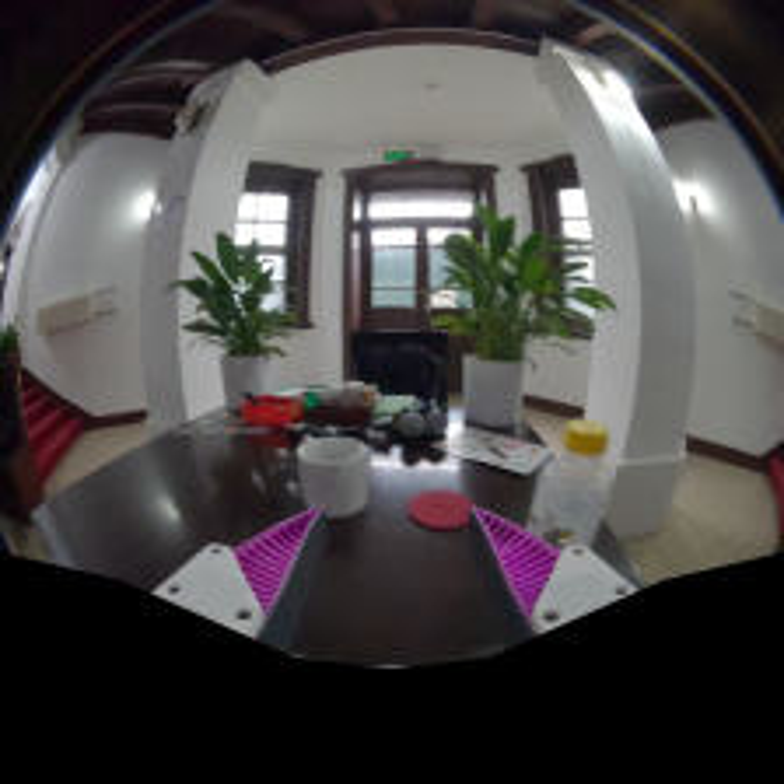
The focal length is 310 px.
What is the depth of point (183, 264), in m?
1.150
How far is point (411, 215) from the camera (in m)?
3.487
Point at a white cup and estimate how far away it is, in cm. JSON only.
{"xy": [334, 474], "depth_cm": 35.0}
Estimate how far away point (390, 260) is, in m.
3.659
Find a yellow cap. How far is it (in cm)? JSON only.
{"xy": [586, 439], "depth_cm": 19.4}
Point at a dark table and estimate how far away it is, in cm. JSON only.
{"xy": [386, 589], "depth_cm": 24.7}
